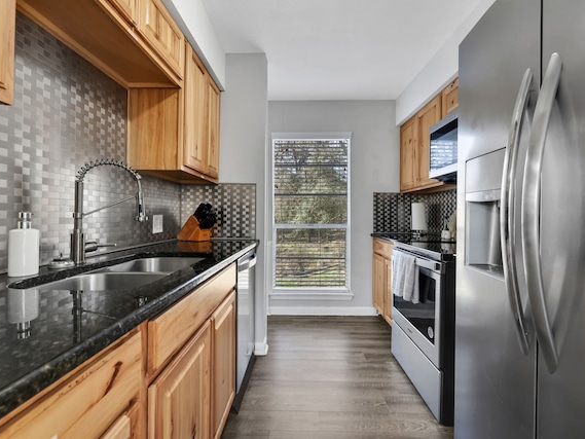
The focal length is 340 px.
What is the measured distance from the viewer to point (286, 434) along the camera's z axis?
1.74 meters

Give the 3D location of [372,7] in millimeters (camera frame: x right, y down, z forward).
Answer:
(526, -1388, 2210)

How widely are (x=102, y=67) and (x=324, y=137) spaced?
2.58 m

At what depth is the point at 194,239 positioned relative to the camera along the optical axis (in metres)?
2.59

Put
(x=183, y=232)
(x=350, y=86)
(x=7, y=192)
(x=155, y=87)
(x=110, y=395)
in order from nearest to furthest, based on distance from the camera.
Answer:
1. (x=110, y=395)
2. (x=7, y=192)
3. (x=155, y=87)
4. (x=183, y=232)
5. (x=350, y=86)

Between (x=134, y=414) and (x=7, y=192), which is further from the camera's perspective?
(x=7, y=192)

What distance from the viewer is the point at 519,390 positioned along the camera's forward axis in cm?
98

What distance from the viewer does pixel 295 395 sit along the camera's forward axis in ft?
6.93

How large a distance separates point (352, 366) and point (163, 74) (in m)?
2.30

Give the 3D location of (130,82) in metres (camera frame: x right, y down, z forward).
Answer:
(-0.96, -0.81, 2.01)

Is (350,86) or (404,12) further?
(350,86)

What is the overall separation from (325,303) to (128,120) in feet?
9.16

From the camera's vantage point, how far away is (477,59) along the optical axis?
1.24 meters

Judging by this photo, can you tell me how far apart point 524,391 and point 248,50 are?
2847 millimetres

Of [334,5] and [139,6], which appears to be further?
[334,5]

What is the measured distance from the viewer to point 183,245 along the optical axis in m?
2.33

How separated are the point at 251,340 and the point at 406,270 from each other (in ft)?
3.97

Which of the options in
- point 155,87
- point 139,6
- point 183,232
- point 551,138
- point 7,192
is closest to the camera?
point 551,138

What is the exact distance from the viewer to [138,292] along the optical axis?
88 centimetres

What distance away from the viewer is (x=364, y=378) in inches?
91.2

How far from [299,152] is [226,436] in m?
2.99

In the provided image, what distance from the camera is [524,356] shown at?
95cm

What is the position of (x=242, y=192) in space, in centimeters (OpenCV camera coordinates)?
(-42, -22, 285)
